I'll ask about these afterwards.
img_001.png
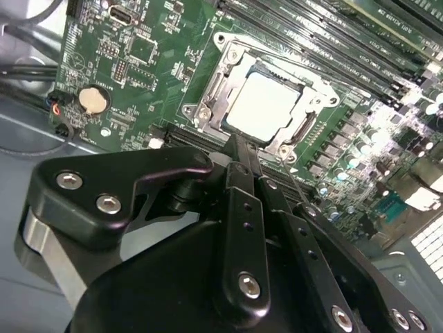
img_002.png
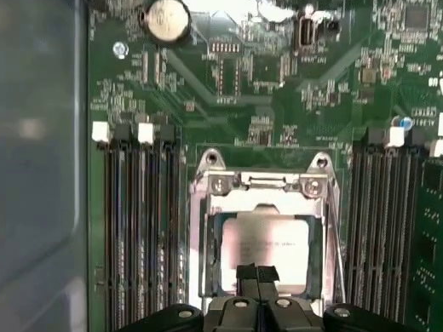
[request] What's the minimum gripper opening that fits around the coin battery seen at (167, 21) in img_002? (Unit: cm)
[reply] 2.1 cm
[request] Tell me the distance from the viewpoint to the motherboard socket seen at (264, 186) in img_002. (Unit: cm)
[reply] 16.9 cm
